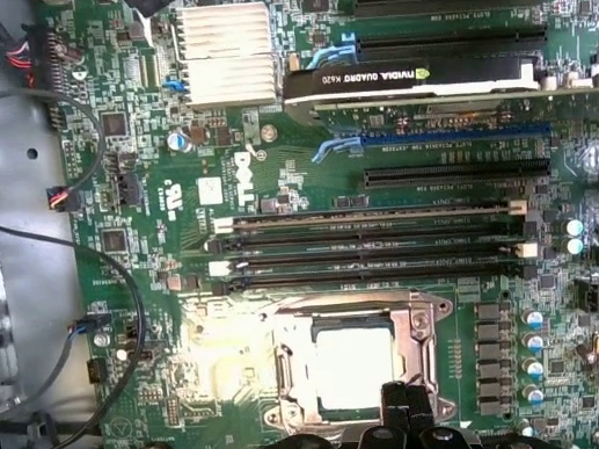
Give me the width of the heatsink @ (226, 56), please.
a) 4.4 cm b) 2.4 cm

a)

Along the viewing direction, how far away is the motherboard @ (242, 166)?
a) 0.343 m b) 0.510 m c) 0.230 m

c)

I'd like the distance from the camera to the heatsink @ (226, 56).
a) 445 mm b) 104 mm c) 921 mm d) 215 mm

d)

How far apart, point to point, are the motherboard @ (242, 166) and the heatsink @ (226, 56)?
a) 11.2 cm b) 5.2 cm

b)

